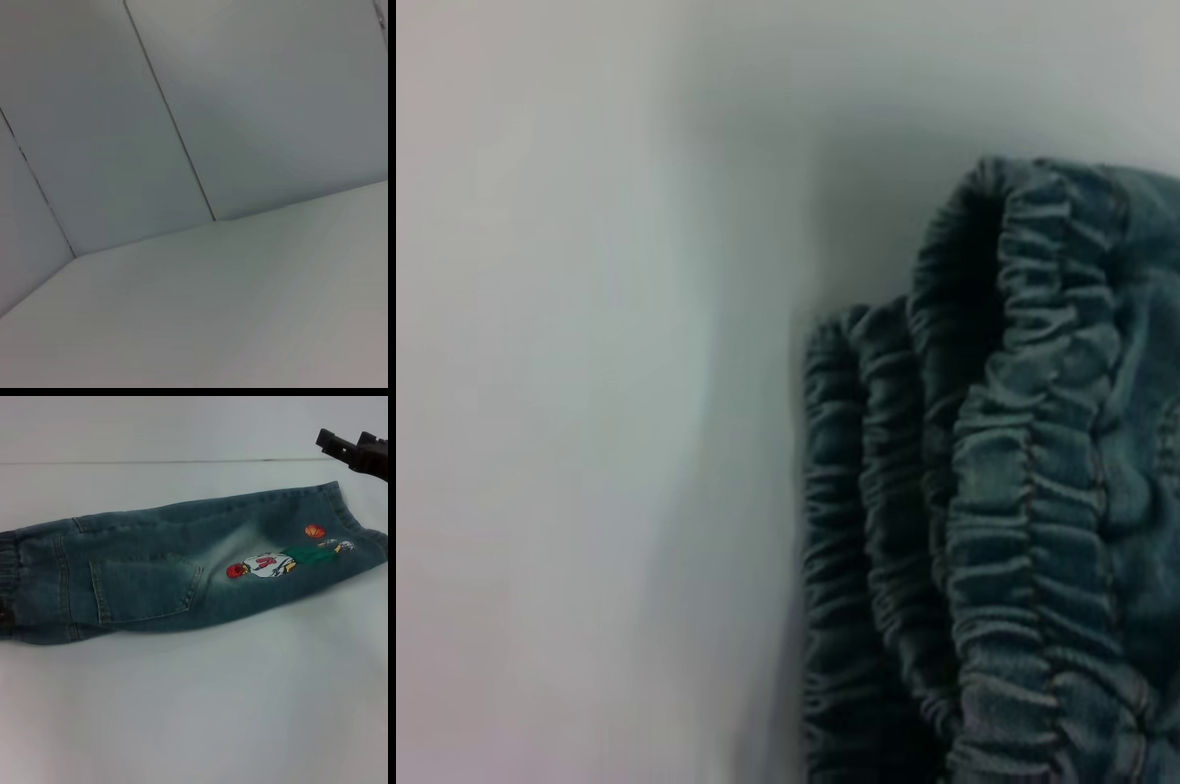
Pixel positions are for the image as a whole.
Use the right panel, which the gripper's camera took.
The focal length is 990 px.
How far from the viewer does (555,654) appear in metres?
0.173

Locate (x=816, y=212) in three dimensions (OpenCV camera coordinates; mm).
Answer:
(6, -40, 225)

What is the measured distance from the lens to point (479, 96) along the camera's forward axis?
0.598ft

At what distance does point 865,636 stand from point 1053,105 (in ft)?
0.544

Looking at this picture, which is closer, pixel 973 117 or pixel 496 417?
pixel 496 417

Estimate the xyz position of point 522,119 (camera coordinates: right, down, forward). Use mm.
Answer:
(-49, -51, 186)

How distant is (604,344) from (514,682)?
6.3cm

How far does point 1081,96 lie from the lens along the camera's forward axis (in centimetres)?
28.9

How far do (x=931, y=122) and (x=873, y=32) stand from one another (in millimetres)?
26

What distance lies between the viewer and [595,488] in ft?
0.599

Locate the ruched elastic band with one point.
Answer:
(985, 488)

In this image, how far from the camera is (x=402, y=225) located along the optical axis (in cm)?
17.0

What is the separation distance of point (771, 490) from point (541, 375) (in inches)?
2.11

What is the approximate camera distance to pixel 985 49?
269mm

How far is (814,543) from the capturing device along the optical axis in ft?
0.657

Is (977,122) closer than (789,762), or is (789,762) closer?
(789,762)

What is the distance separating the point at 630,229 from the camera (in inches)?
7.72
